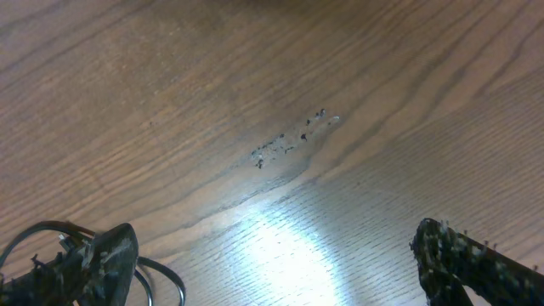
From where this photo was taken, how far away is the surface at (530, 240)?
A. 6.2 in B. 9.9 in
B. 9.9 in
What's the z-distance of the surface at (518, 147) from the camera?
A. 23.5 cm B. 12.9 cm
A. 23.5 cm
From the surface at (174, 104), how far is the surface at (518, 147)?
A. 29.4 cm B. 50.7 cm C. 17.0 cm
A. 29.4 cm
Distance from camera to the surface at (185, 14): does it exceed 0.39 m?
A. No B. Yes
A. No
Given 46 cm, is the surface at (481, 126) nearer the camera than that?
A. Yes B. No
A. Yes
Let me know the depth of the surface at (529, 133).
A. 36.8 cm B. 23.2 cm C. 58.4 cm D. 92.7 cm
B. 23.2 cm
